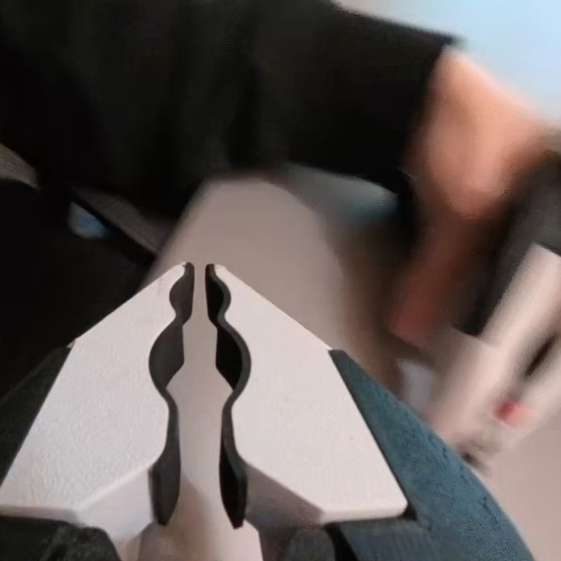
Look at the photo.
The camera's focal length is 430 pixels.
**Looking at this photo, what's the depth of the surface at (390, 127)? (in millimeters) Digits only.**
223

**Looking at this photo, what's the depth of the surface at (536, 511)? (in millimeters) Digits only.**
227

**Looking at this photo, what's the depth of the surface at (70, 232)? (in millimeters) Digits only.**
284

**Looking at this photo, what's the depth of the surface at (479, 186)? (in millimeters) Digits only.**
203

